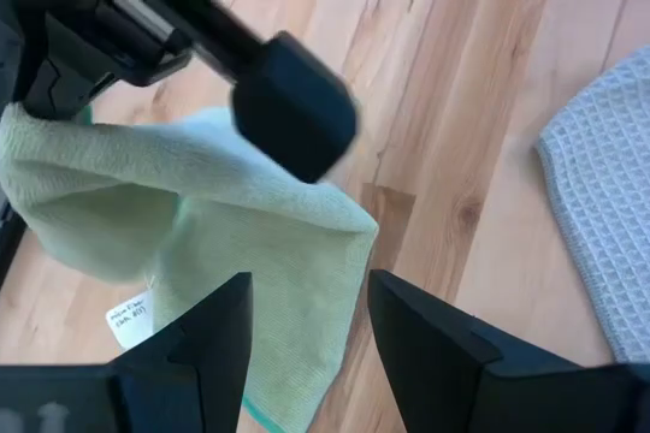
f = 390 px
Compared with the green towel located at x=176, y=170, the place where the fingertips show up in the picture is lower.
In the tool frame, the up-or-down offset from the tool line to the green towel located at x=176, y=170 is 21 mm up.
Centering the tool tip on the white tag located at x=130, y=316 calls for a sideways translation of 126 mm to the left.
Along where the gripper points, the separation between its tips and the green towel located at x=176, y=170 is 55 mm.
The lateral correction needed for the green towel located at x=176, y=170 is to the left.
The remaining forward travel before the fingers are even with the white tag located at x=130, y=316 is 175 mm.
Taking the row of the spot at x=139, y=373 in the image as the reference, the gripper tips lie above it.
